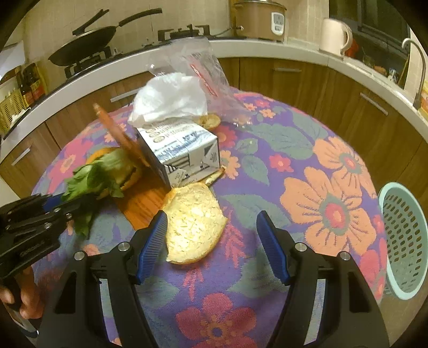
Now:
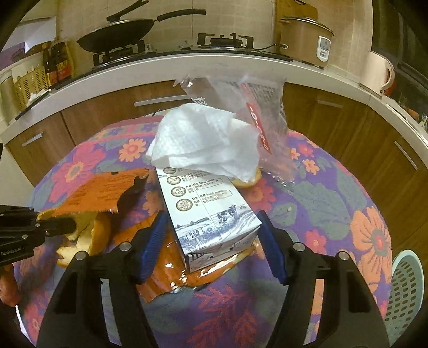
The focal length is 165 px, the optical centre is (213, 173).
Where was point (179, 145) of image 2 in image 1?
[149, 106]
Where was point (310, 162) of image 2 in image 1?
[266, 110]
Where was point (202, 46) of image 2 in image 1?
[163, 42]
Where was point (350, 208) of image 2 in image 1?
[310, 137]
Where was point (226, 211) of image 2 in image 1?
[189, 135]
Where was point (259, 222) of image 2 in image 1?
[215, 136]
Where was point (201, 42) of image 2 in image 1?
[161, 38]
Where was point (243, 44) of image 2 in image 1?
[200, 33]
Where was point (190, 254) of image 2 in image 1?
[165, 162]
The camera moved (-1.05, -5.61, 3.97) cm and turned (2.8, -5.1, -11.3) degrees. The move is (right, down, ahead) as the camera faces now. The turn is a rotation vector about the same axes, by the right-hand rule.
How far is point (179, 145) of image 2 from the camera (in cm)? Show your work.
Match in image 1: (149, 106)
Lens distortion: too large to triangulate
Depth by eye ≈ 13.0 cm
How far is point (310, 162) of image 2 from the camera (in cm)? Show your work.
Match in image 1: (266, 110)
Lens distortion: too large to triangulate
Depth by eye ≈ 21.2 cm
